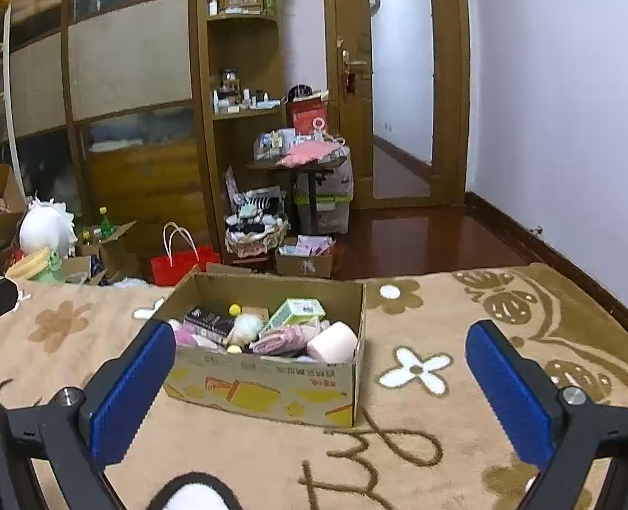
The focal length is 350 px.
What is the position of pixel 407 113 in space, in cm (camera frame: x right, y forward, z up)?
(58.0, 195.0, 86.5)

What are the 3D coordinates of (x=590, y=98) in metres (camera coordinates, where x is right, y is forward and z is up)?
(1.121, 0.952, 0.600)

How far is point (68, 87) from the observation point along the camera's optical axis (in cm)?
117.4

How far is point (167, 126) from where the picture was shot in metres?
1.411

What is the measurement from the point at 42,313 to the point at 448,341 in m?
0.740

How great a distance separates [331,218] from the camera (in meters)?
1.768

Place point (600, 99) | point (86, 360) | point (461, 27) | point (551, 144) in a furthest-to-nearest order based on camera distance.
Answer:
point (461, 27), point (551, 144), point (600, 99), point (86, 360)

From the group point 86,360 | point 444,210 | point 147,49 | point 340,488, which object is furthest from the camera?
point 444,210

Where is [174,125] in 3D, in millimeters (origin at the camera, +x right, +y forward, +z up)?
(-644, 1409, 577)

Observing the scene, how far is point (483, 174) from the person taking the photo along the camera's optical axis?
198.5 cm

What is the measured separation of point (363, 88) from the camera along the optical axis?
1.839 m

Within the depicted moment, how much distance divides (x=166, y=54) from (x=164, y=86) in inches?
5.54

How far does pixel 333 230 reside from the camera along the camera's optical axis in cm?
181.5

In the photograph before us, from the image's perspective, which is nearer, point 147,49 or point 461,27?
point 147,49

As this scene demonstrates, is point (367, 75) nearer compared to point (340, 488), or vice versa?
point (340, 488)

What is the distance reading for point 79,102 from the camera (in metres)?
1.218

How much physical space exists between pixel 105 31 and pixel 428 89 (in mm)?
1835

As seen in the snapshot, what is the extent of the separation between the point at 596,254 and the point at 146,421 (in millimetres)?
1550

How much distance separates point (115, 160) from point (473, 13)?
89.19 inches

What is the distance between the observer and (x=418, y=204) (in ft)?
7.316

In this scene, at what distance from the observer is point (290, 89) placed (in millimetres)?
1726

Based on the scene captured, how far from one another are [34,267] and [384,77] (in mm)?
1985

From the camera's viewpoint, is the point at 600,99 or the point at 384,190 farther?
the point at 384,190
